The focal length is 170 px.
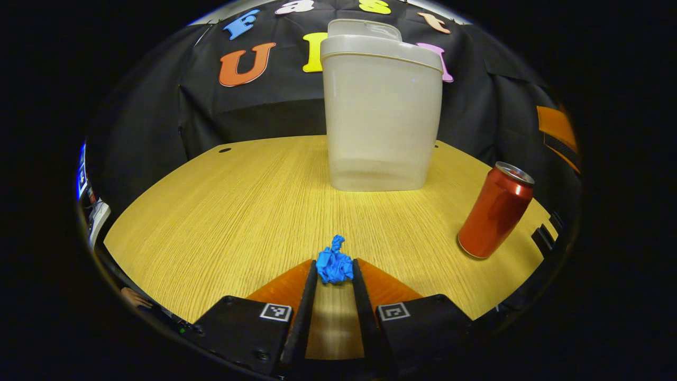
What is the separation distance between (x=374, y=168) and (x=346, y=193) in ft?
0.211

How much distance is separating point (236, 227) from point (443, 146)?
0.752 meters

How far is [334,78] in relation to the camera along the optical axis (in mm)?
171

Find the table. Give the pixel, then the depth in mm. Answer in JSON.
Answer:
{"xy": [222, 211], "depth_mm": 219}

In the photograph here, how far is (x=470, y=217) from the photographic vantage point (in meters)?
0.143

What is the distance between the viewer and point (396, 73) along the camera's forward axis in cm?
15.8

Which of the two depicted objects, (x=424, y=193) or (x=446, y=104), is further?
(x=446, y=104)

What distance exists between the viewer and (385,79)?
166 mm

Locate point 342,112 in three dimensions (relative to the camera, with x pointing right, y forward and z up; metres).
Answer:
(0.009, 0.202, 0.124)

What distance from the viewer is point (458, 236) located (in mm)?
162

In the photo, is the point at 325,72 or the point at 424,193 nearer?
the point at 325,72

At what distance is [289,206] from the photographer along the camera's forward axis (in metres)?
0.238

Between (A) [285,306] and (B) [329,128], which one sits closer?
(A) [285,306]

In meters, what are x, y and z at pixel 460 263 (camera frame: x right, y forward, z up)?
(0.141, 0.137, -0.090)

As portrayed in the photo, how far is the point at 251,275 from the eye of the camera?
0.135m

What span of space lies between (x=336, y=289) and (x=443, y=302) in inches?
3.81

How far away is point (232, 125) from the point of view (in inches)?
24.60

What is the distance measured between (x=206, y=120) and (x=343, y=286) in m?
0.949
